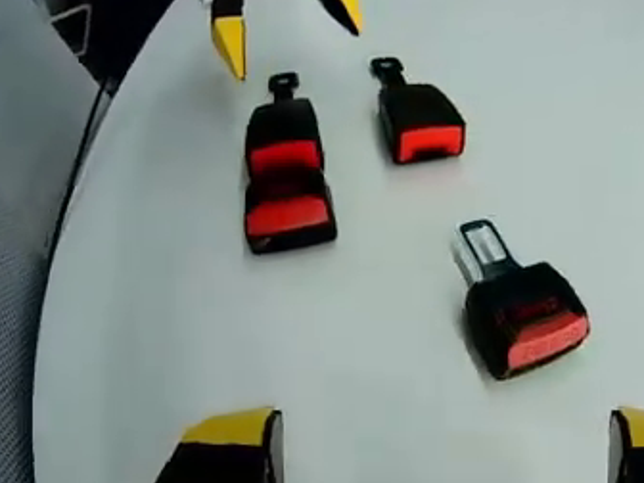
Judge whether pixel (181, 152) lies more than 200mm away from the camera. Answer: yes
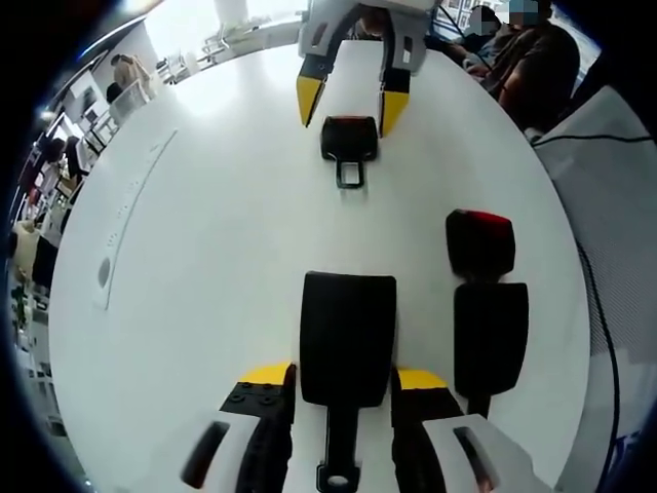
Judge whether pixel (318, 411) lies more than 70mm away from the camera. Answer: yes
